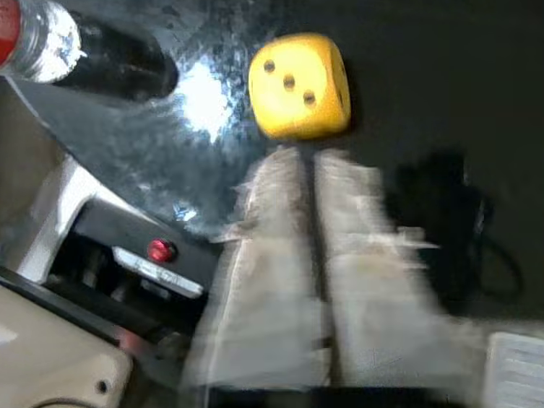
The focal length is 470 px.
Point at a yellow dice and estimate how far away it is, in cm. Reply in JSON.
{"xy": [298, 81], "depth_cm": 27.6}
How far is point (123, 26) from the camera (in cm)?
37.7
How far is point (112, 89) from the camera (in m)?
0.383
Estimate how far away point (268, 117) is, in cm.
28.7
